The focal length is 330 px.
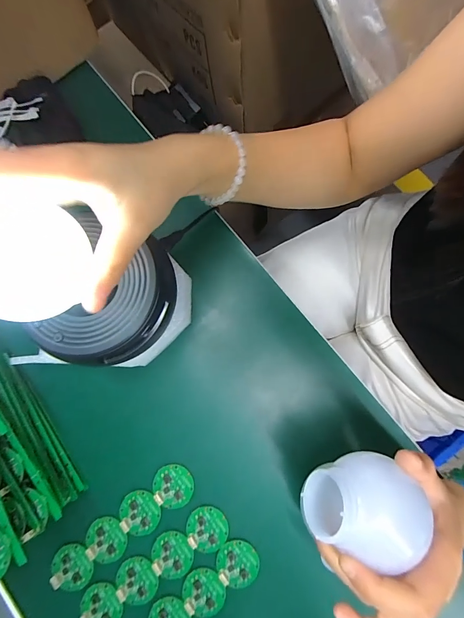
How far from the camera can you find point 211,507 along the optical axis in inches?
11.00

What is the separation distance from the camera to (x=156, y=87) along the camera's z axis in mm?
659

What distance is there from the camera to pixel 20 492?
23.7 centimetres

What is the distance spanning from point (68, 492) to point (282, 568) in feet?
0.620

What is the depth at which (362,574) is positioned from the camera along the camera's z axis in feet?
0.548

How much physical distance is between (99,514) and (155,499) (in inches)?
2.10

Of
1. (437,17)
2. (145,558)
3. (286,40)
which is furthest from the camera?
(286,40)

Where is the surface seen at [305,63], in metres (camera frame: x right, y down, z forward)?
(0.099, -0.333, 0.441)

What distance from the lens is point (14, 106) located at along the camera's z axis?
316 millimetres

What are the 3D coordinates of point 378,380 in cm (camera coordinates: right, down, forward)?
(20.7, 10.0, 45.8)

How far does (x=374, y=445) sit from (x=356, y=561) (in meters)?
0.125

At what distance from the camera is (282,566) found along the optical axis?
10.62 inches

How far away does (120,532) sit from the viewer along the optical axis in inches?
10.92

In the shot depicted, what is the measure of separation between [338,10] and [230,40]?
176mm

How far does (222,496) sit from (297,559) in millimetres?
78

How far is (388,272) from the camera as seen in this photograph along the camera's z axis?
16.52 inches

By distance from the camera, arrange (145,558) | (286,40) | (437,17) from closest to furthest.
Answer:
(145,558) < (437,17) < (286,40)

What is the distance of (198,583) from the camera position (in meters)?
0.268

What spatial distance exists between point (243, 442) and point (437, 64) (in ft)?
1.065

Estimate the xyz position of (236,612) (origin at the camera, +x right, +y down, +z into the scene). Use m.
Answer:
(0.003, 0.247, 0.265)

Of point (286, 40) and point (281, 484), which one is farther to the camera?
point (286, 40)

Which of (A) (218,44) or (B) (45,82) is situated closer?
(B) (45,82)

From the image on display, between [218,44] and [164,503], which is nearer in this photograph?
[164,503]
